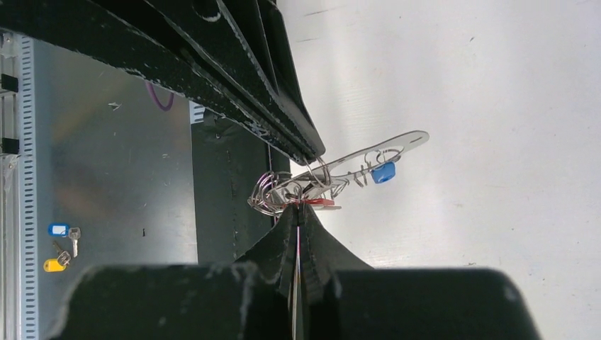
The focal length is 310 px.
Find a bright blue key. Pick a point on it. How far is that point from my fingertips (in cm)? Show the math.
Where the fingertips would meet: pixel (298, 209), depth: about 14.9 cm
Bright blue key: pixel (383, 173), depth: about 42.8 cm
Forward = object depth - fingertip depth = 42.8 - 14.9 = 27.9 cm
Right of the fingertips: about 11.6 cm
Down from the fingertips: about -1.6 cm
Total distance = sqrt(forward^2 + right^2 + down^2) = sqrt(27.9^2 + 11.6^2 + (-1.6)^2) = 30.3 cm
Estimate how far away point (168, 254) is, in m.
0.50
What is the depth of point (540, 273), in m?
0.38
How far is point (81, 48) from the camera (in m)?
0.10
